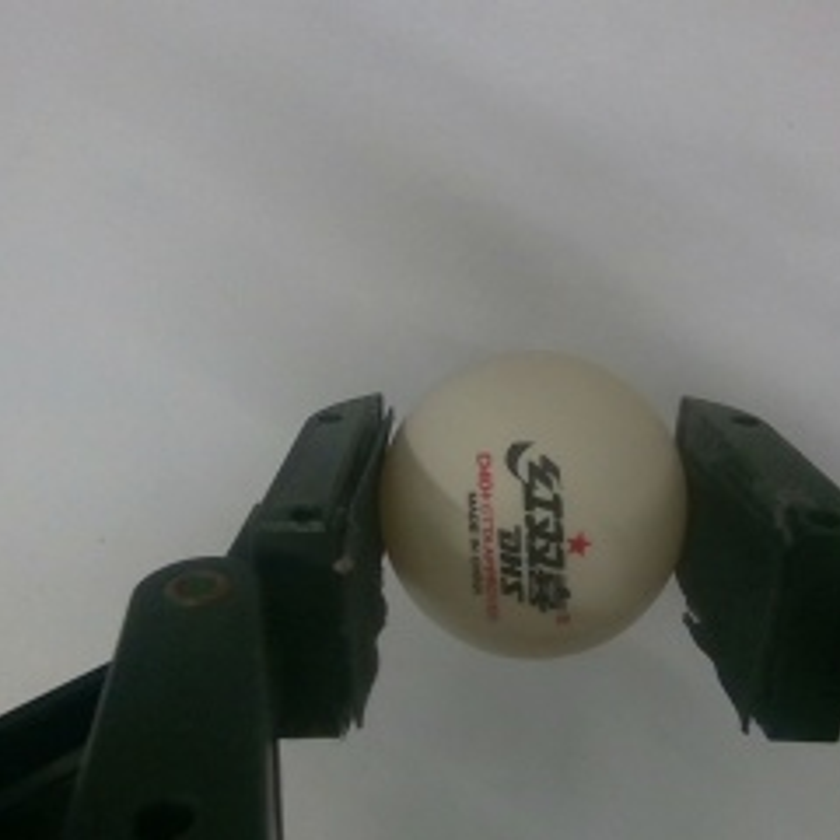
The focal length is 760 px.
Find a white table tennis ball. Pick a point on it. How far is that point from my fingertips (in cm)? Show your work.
Where the fingertips would meet: at (513, 463), depth ≈ 11.2 cm
White table tennis ball: at (533, 488), depth ≈ 7.2 cm
Forward = object depth - fingertip depth = 7.2 - 11.2 = -4.0 cm
Right of the fingertips ≈ -0.1 cm
Down from the fingertips ≈ 0.0 cm
Straight-line distance = √(forward² + right² + down²) = √((-4.0)² + (-0.1)² + 0.0²) = 4.0 cm
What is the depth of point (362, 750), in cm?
16.6
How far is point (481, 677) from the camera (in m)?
0.17
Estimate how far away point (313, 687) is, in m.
0.07
